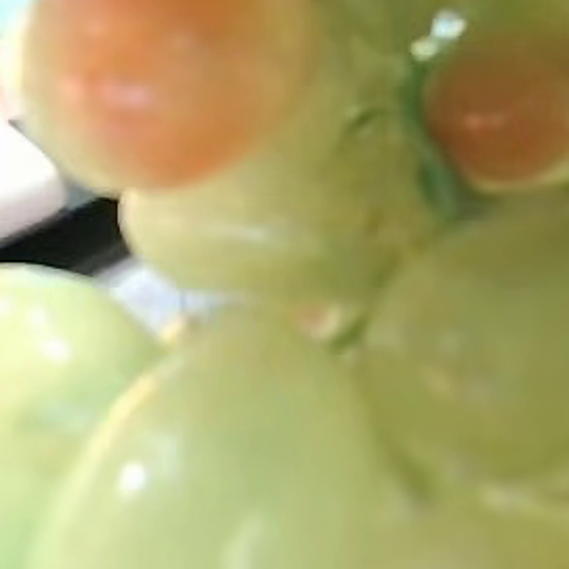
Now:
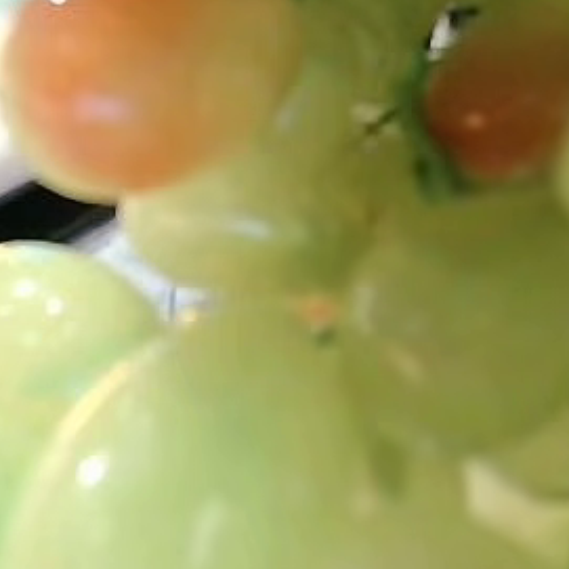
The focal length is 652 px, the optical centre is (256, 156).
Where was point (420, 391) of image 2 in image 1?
moved
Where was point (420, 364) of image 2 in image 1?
moved
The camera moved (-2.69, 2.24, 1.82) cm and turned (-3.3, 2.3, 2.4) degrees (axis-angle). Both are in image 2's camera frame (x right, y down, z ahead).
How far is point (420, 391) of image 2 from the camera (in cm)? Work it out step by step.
Match in image 1: it moved, so can't triangulate
Depth by eye ~ 6.2 cm
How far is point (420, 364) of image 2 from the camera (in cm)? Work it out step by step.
Match in image 1: it moved, so can't triangulate
Depth by eye ~ 6.3 cm
